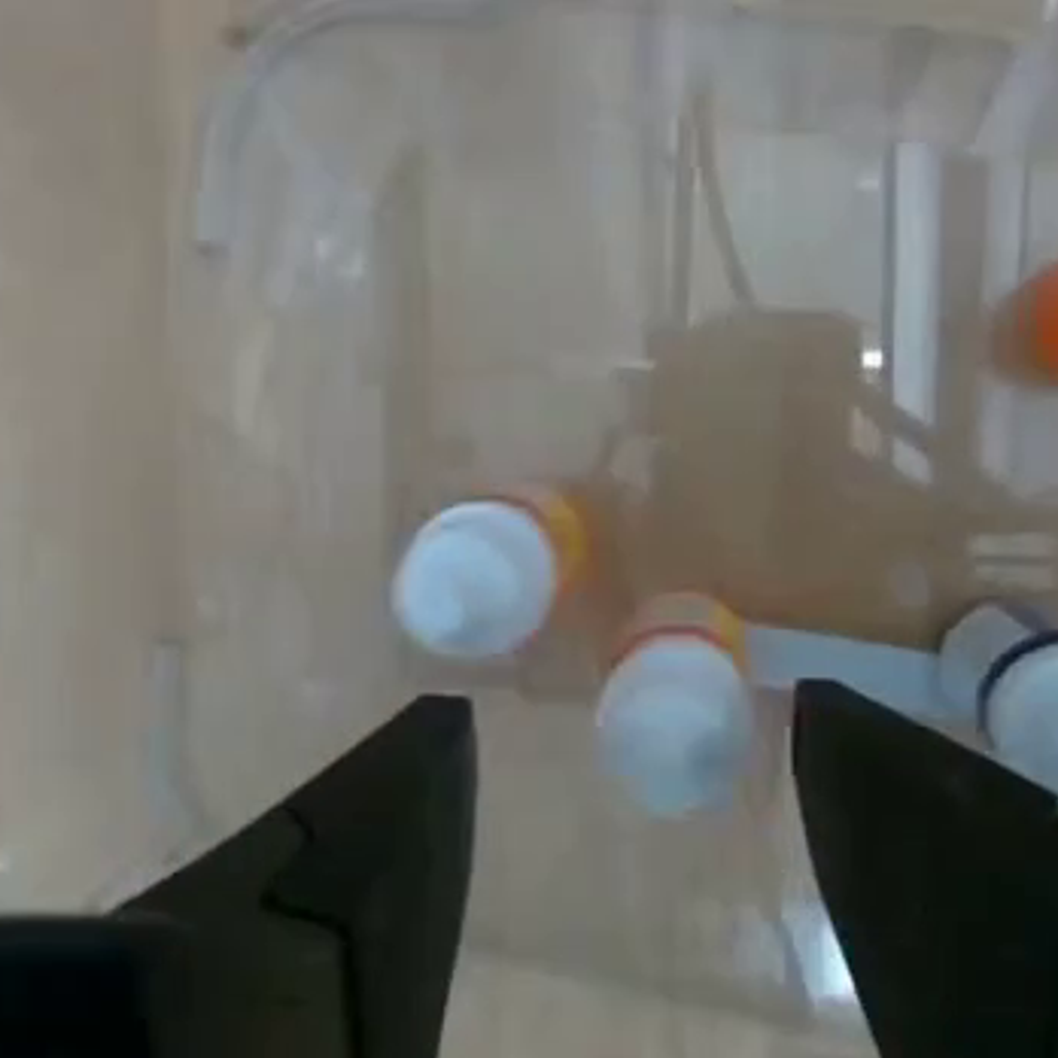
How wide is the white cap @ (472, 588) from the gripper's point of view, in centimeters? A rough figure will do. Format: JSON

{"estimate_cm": 2}

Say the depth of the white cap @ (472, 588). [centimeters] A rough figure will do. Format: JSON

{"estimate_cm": 12}

